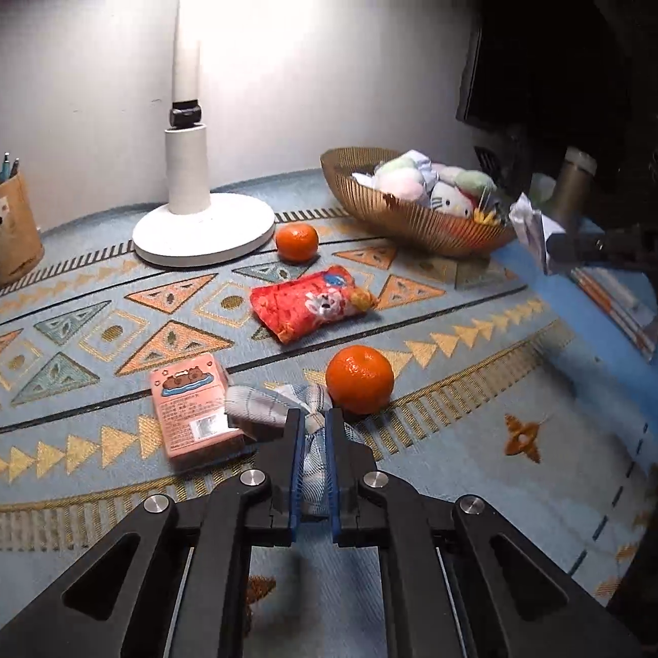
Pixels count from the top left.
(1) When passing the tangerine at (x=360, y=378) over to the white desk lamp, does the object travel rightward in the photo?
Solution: no
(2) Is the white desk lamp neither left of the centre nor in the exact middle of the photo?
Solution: no
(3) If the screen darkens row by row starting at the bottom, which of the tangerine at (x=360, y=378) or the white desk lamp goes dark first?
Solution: the tangerine
